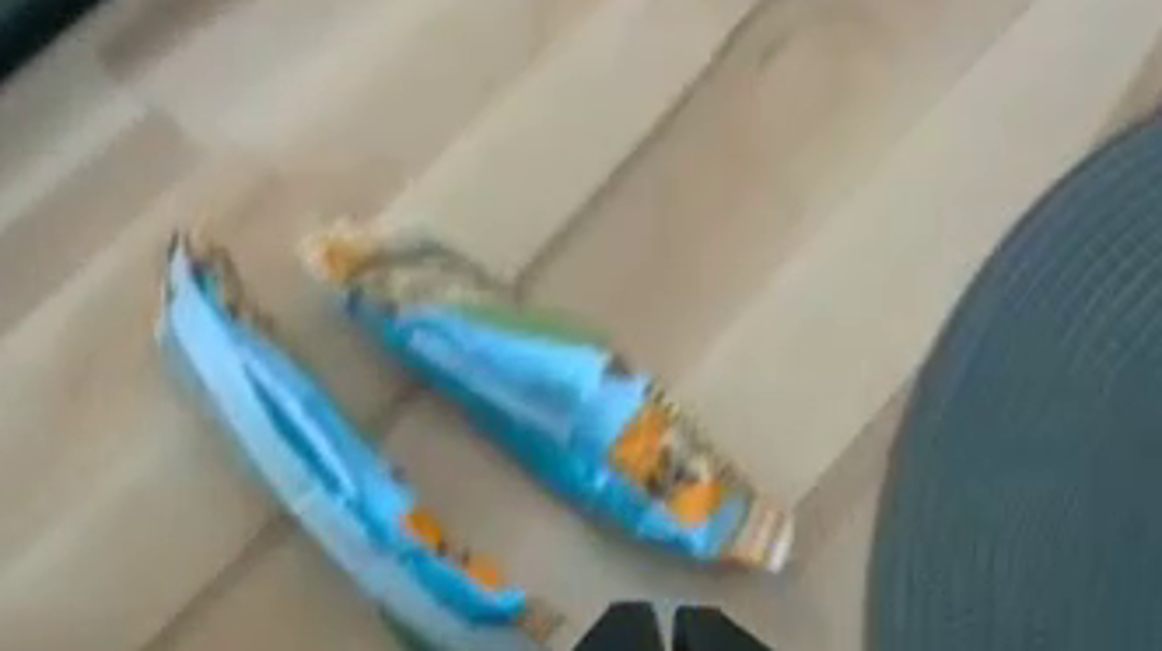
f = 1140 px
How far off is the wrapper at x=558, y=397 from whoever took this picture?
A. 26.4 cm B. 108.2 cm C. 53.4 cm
A.

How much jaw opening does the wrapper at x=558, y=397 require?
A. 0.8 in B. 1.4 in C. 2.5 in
B.

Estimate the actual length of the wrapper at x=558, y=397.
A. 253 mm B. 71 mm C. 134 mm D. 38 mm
C.

